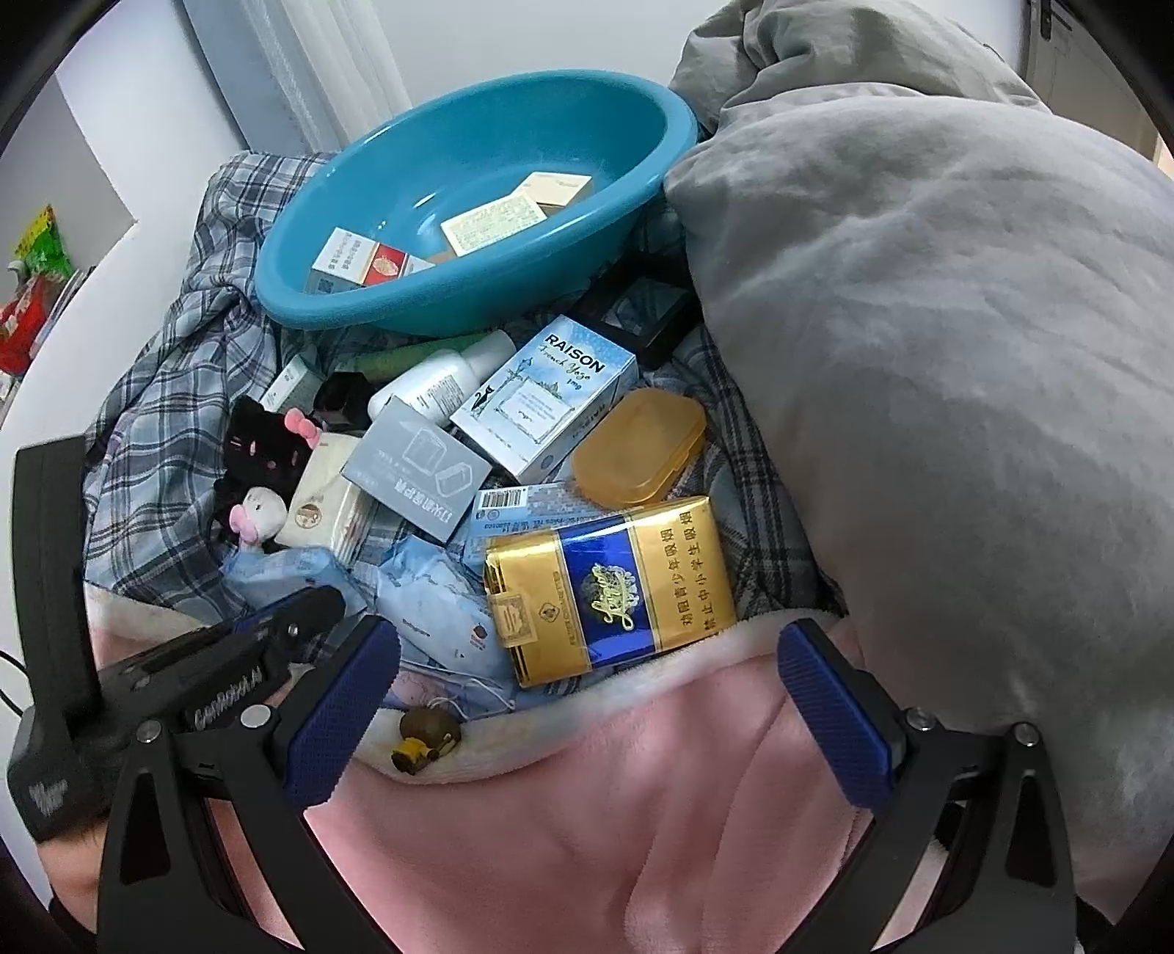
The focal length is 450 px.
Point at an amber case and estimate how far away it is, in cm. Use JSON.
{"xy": [637, 448], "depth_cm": 19.0}
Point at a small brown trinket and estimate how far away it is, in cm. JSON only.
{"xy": [426, 733], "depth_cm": 16.5}
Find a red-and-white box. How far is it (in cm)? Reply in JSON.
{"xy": [360, 264], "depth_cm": 23.3}
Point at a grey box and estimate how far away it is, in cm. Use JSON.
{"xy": [418, 478], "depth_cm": 20.1}
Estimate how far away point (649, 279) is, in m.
0.267
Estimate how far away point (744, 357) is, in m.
0.153
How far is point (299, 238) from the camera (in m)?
0.276
